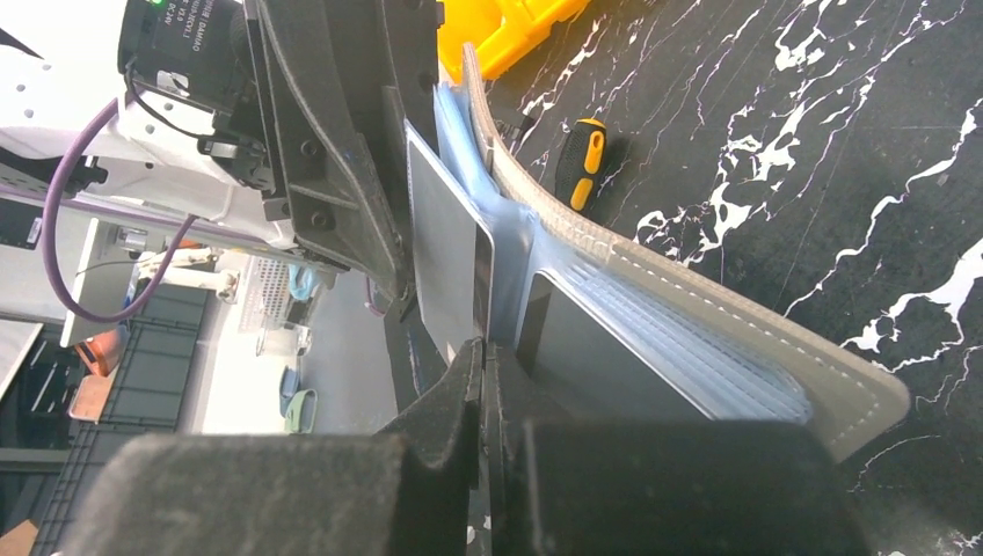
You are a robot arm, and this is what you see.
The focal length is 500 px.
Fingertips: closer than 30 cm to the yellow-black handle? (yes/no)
Yes
